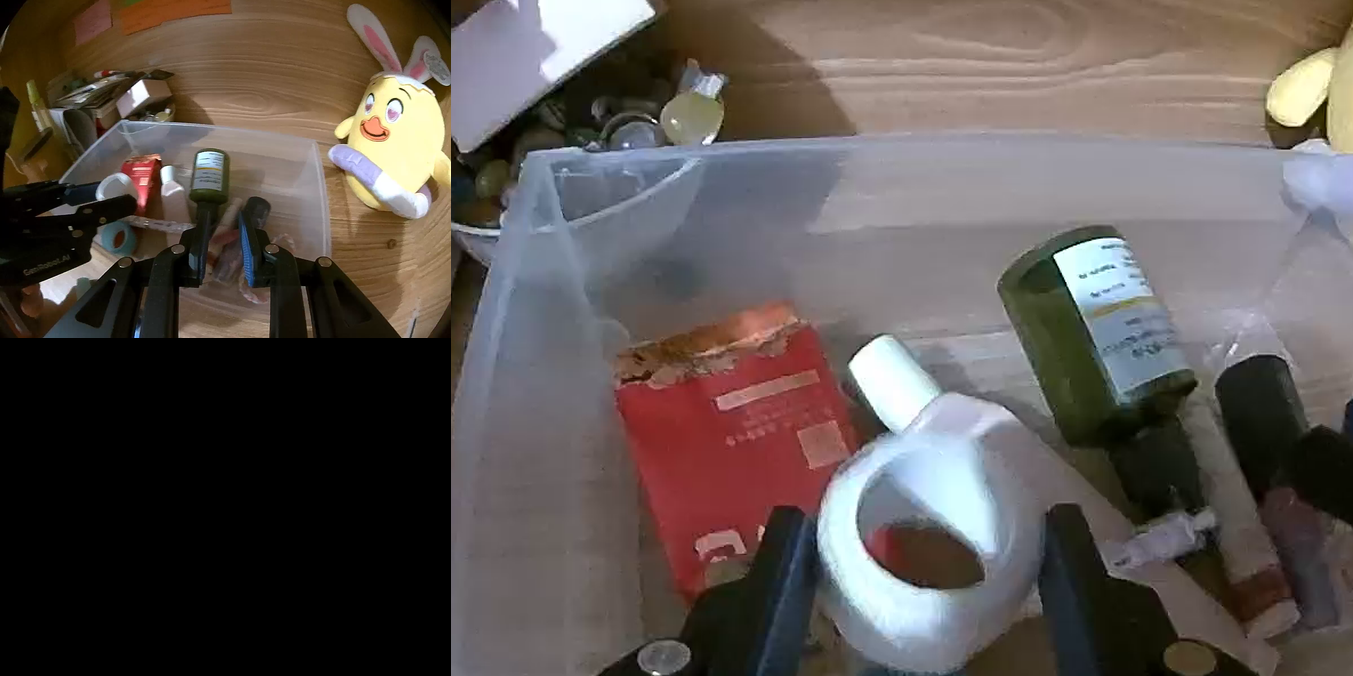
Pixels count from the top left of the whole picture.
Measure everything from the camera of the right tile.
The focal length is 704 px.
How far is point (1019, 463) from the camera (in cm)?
18.1
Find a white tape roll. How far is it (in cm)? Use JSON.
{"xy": [919, 560], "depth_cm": 12.0}
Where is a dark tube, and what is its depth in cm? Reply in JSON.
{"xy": [1262, 400], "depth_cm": 19.4}
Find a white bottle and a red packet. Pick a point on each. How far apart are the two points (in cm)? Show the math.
White bottle: pixel (897, 376), depth ≈ 18.8 cm
Red packet: pixel (725, 434), depth ≈ 16.4 cm
Offset in the image plane ≈ 4.2 cm
Depth offset = 18.8 − 16.4 = 2.4 cm
Distance = √(offset in the image plane² + depth offset²) = √(4.2² + 2.4²) = 4.8 cm
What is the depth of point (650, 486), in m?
0.156
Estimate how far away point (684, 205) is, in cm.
17.1
